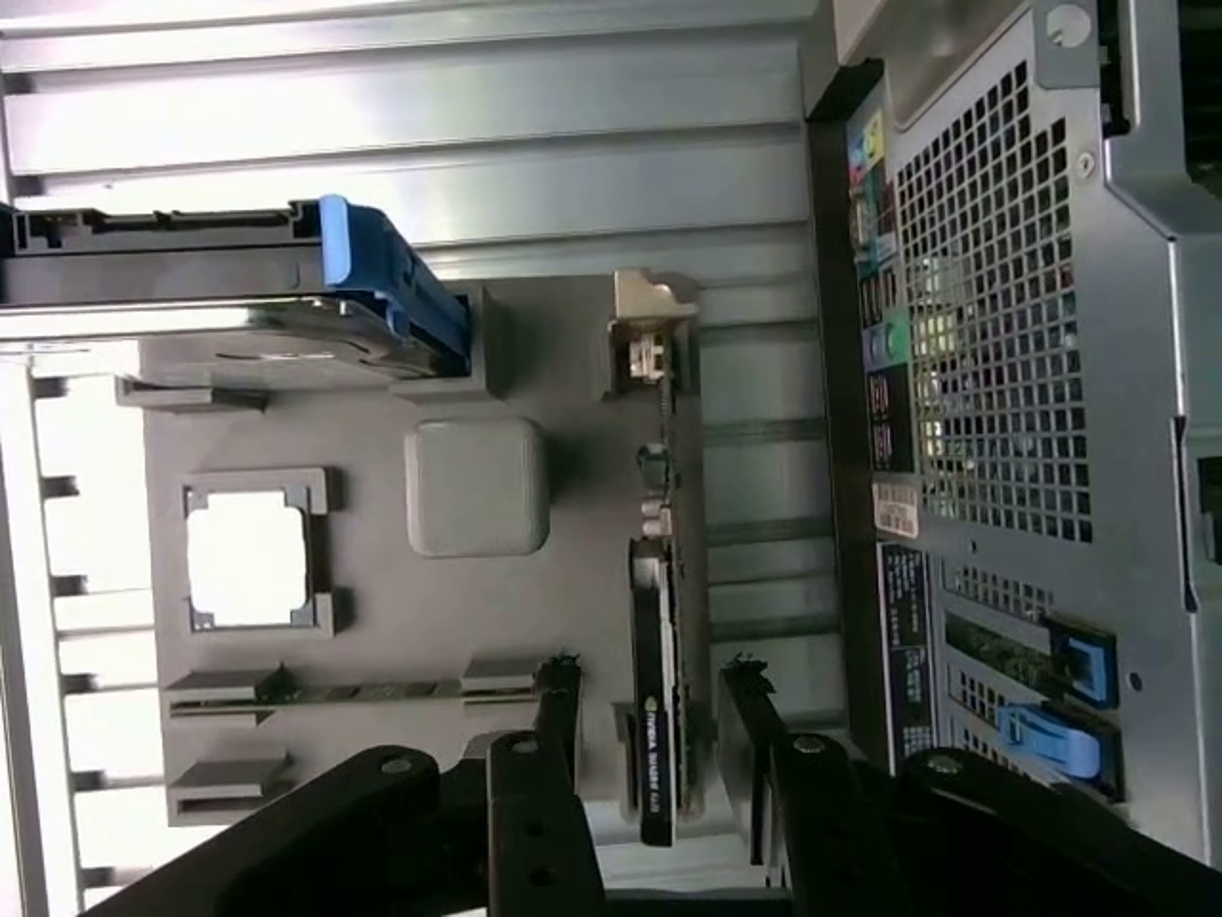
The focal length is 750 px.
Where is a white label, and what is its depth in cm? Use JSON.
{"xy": [892, 497], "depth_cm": 26.9}
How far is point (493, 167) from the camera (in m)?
0.30
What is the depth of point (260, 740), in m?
0.29
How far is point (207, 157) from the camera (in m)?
0.30
